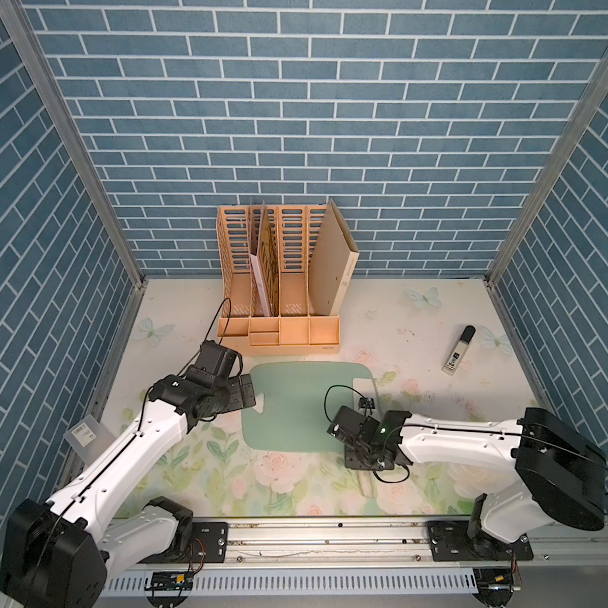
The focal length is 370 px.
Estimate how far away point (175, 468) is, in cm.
85.0
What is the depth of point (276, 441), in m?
0.894
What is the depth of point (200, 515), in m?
0.787
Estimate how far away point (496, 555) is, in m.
0.657
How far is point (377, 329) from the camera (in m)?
1.113
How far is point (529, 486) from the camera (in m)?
0.453
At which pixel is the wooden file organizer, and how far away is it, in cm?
(266, 282), 95.2 cm
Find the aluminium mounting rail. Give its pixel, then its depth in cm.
(381, 562), 74.2 cm
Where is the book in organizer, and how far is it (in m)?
(263, 264), 0.911 m
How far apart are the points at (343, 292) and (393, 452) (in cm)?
44.7
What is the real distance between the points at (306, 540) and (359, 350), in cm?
48.5
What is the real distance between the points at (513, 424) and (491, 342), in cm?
65.1
